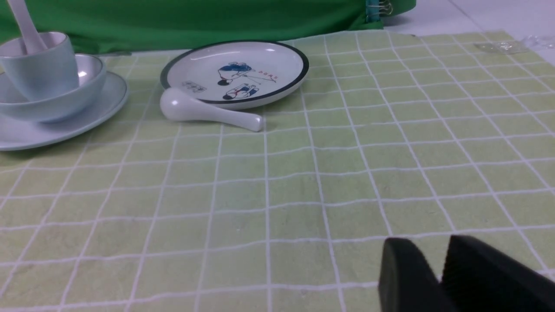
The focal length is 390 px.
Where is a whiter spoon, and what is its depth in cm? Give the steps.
Location: (182, 107)
Edge pixels: (160, 99), (255, 131)
Size in pixels = sqrt((255 - 160)^2 + (131 - 99)^2) = 100 px
Real size: about 12.0 cm
Depth = focal length * real size / size in pixels = 390 * 12.0 / 100 = 46.8 cm
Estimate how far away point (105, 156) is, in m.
0.411
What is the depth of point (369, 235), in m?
0.307
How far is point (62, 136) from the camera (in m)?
0.409
